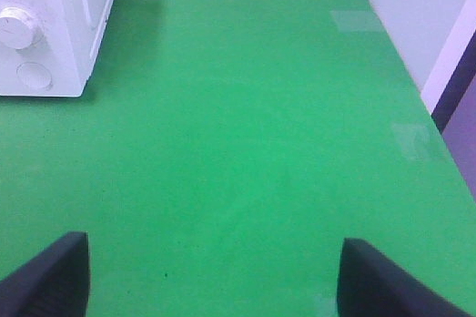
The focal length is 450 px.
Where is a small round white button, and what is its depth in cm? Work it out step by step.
Position in the image: (34, 74)
Edge pixels: (18, 76), (51, 76)
Apparent size = 51 - 18 = 33 px
True size ≈ 3.4 cm
Depth = focal length * true size / apparent size = 450 * 3.4 / 33 = 46.4 cm
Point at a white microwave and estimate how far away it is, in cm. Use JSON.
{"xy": [17, 14], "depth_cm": 42.9}
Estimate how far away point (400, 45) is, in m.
0.623
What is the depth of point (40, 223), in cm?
42.2
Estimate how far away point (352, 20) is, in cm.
67.2
